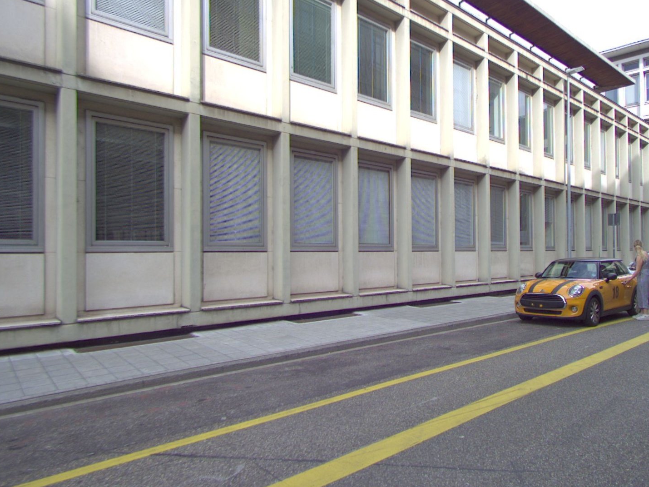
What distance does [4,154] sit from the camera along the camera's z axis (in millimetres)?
10261

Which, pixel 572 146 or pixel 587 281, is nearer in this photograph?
pixel 587 281

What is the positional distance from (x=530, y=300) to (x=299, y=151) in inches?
237

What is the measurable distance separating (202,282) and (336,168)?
13.6 feet

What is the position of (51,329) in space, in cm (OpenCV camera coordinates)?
(-405, 124, 706)

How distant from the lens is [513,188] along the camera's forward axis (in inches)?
616

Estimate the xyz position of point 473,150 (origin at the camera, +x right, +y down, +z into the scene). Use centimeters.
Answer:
(488, -292, 1440)

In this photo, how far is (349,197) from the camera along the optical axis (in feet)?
35.6

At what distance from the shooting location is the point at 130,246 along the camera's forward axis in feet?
26.4

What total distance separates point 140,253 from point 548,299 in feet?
26.6

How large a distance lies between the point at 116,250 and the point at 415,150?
7758 mm

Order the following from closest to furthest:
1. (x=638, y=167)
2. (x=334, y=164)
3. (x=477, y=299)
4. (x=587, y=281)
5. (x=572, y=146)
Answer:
(x=587, y=281) < (x=334, y=164) < (x=477, y=299) < (x=572, y=146) < (x=638, y=167)

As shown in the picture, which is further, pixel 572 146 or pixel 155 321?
pixel 572 146

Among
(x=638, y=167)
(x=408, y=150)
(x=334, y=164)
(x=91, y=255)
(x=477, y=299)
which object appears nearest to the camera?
(x=91, y=255)

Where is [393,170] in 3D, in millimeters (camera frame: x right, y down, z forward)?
(1893, -1898, 12111)

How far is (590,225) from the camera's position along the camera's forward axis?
66.5ft

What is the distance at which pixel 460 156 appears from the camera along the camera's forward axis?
45.9ft

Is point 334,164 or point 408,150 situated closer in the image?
point 334,164

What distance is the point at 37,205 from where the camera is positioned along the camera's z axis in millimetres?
7264

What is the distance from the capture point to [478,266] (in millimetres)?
14475

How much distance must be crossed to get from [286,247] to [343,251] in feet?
6.04

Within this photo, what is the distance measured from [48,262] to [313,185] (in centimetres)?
537

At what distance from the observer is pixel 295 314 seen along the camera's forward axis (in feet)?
32.5
